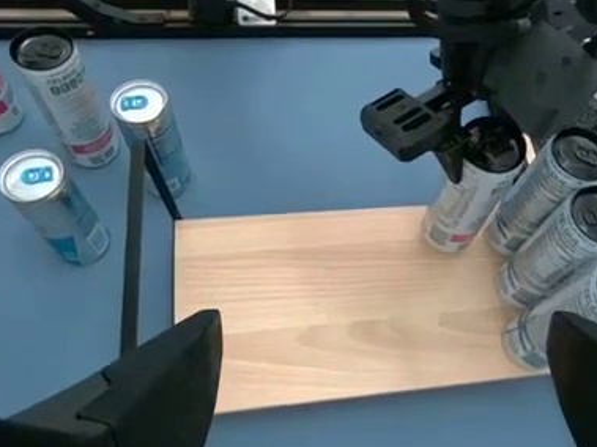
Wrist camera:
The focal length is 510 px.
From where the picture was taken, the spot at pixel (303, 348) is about 482 mm away.
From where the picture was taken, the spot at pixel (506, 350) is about 489 mm away.
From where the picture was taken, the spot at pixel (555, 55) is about 306 mm away.
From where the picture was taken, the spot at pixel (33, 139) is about 626 mm away.
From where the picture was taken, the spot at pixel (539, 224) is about 463 mm away.
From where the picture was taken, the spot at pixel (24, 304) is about 531 mm away.
